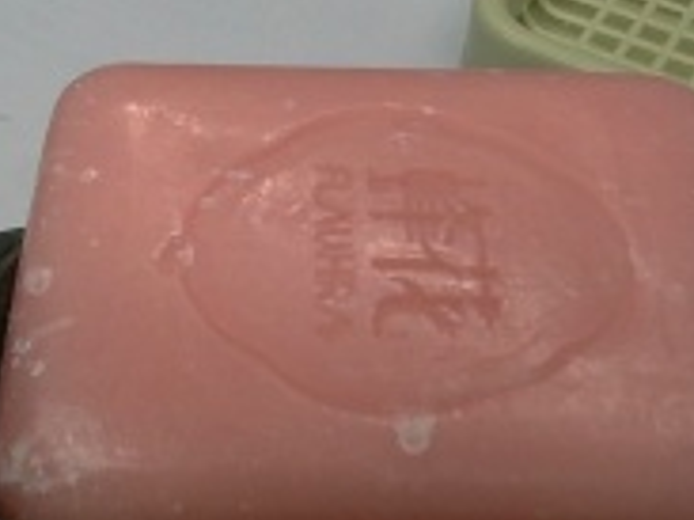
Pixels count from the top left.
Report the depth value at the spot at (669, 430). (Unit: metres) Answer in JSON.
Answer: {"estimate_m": 0.07}
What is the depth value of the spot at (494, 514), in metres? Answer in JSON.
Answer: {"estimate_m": 0.07}
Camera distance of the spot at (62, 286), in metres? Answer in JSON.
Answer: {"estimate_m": 0.08}
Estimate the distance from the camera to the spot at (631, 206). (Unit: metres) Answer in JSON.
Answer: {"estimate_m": 0.08}
